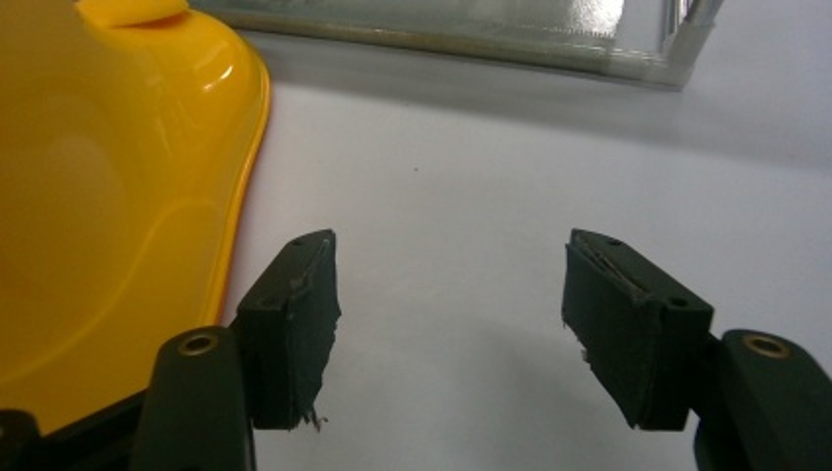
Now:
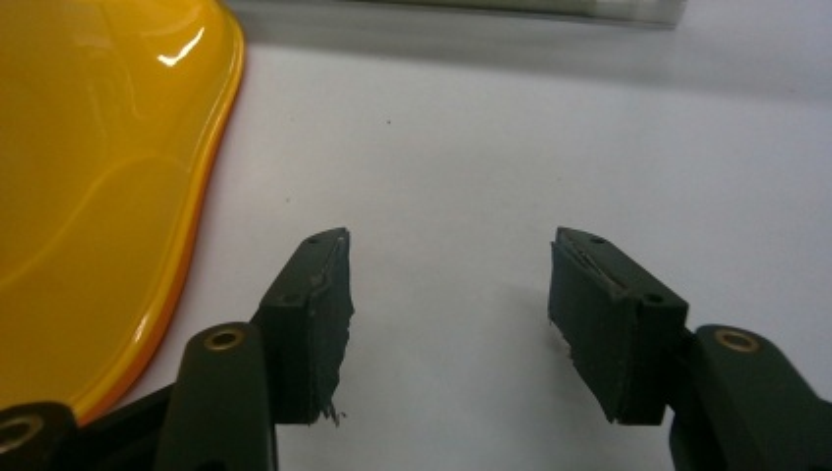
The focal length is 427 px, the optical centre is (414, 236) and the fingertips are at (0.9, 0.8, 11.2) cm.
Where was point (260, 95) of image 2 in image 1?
[286, 134]
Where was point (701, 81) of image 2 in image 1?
[708, 142]
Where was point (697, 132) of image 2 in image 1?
[707, 191]
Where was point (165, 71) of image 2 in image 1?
[203, 105]
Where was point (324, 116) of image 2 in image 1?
[351, 159]
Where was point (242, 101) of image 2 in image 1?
[269, 139]
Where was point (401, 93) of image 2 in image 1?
[425, 139]
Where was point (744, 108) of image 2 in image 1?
[749, 170]
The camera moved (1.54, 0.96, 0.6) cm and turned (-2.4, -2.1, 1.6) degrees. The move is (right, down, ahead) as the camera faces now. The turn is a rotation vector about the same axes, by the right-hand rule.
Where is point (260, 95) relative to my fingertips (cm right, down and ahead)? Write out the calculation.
Match in image 1: (286, 134)
Lens distortion: small
Without the rotation = (286, 134) rotated by (2.4, 2.1, -1.6) degrees = (299, 119)
Parallax in x = 299 - 260 = 39 px
Pixels from centre = 299 - 414 = -115 px
Depth = (focal length * move right - pixels from centre * move ahead) / parallax = (427 * 1.54 - (-115) * 0.6) / 39 = (657.58 - (-69)) / 39 = 726.58 / 39 = 18.6 cm
Right of the camera = (x - centre x) * depth / focal length = (260 - 414) * 18.6 / 427 = -6.7 cm
Down from the camera = (y - centre y) * depth / focal length = (95 - 236) * 18.6 / 427 = -6.1 cm
From the fingertips = (right, down, depth) - fingertips = (-6.7, -6.1, 18.6) - (0.9, 0.8, 11.2) = (-7.6, -6.9, 7.4) cm
Between the fingers? no
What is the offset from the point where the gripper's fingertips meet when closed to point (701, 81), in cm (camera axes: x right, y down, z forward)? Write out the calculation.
Match in image 1: (708, 142)
Lens distortion: small
Without the rotation = (708, 142) rotated by (2.4, 2.1, -1.6) degrees = (732, 112)
Parallax in x = 732 - 701 = 31 px
Pixels from centre = 732 - 414 = 318 px
Depth = (focal length * move right - pixels from centre * move ahead) / parallax = (427 * 1.54 - 318 * 0.6) / 31 = (657.58 - 190.8) / 31 = 466.78 / 31 = 15.1 cm
Right of the camera: about 10.3 cm
Down from the camera: about -5.6 cm
From the fingertips = (right, down, depth) - fingertips = (10.3, -5.6, 15.1) - (0.9, 0.8, 11.2) = (9.4, -6.4, 3.9) cm
Between the fingers? no
